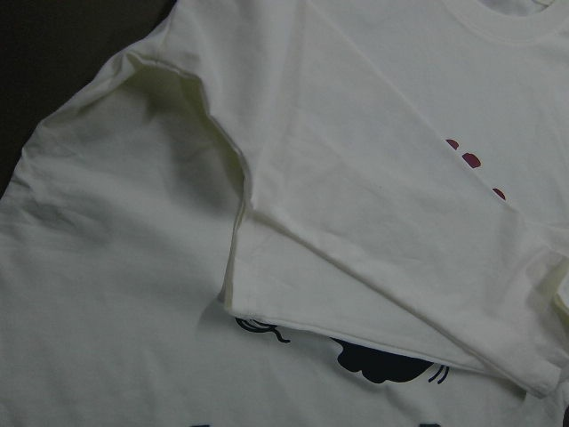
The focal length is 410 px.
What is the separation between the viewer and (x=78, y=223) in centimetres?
23.8

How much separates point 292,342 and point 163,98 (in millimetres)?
182

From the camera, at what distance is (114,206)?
0.24 meters

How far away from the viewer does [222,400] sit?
10.62 inches

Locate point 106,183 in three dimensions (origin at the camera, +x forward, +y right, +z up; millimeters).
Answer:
(242, -105, 19)

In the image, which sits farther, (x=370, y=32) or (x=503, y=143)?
(x=503, y=143)

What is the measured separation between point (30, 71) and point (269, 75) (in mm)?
135

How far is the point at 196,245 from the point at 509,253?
0.27 m

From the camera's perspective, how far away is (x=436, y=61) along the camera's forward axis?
1.082ft

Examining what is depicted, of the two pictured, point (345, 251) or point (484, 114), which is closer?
point (345, 251)

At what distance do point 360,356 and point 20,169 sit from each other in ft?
0.83

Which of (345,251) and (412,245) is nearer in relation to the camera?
(345,251)

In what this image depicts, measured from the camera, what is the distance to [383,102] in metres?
0.31

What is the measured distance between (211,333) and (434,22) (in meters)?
0.29

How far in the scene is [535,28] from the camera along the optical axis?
36.8 centimetres

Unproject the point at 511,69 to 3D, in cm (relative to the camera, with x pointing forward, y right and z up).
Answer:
(35.8, 19.7, 12.7)

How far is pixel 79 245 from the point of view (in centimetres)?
23.8

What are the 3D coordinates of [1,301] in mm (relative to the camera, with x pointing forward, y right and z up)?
(225, -155, -47)

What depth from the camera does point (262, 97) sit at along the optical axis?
251 mm

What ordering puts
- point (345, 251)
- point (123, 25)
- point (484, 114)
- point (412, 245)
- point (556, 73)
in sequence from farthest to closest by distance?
point (556, 73), point (484, 114), point (412, 245), point (345, 251), point (123, 25)

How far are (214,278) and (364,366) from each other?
134 millimetres

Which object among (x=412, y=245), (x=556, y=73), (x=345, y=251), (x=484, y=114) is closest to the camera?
(x=345, y=251)

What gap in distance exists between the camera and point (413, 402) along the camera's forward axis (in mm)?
326
